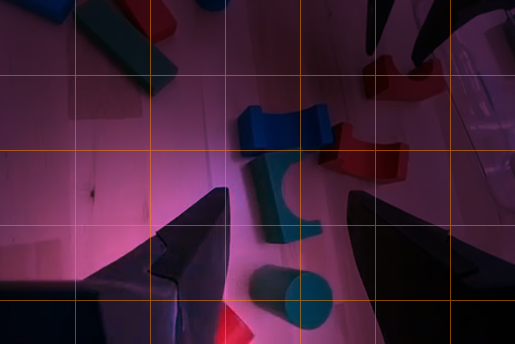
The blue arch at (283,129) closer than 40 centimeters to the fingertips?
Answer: Yes.
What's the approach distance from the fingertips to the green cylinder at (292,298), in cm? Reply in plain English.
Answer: The forward distance from the fingertips along the gripper's pointing direction to the green cylinder at (292,298) is 5.8 centimeters.
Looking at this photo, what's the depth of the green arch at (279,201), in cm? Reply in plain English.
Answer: The green arch at (279,201) appears at a camera distance of 23.9 centimeters.
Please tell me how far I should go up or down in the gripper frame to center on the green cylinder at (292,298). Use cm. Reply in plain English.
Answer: The up/down offset of the green cylinder at (292,298) from the tool axis, in the gripper's frame, is 9.2 centimeters down.
